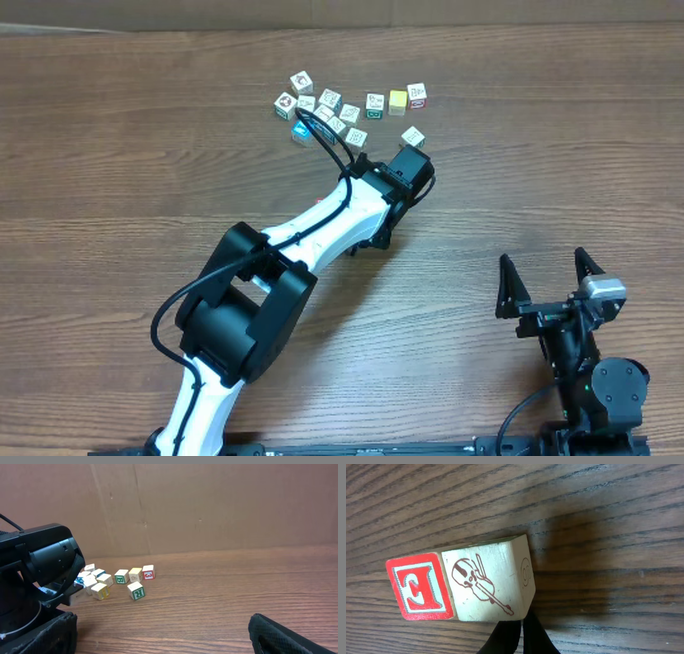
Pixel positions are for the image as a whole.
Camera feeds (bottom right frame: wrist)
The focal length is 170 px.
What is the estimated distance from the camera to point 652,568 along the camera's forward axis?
7.5 cm

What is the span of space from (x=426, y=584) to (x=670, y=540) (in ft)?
0.341

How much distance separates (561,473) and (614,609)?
2.73 inches

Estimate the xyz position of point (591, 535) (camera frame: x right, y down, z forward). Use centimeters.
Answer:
(3.5, -1.1, 7.9)

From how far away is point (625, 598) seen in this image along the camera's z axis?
0.081m

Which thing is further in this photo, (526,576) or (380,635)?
(380,635)

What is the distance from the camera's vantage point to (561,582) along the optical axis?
8.7cm

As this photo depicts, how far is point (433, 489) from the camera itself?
95 mm

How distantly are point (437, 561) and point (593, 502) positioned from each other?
0.233 feet

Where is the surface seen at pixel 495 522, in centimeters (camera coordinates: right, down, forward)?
(-1.1, -1.9, 9.0)

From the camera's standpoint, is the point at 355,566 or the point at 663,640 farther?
the point at 355,566

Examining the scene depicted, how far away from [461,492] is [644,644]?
12.0cm

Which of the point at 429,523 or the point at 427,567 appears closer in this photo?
the point at 427,567

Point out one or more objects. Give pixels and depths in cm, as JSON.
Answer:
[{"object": "cream violin-printed cube", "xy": [486, 588], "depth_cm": 6.5}, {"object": "red-and-white lettered cube", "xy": [420, 593], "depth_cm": 7.4}]

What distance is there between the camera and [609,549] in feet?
0.256

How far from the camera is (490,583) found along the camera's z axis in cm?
6.4

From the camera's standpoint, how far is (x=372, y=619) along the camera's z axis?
0.440 ft

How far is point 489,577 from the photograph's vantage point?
0.208 ft
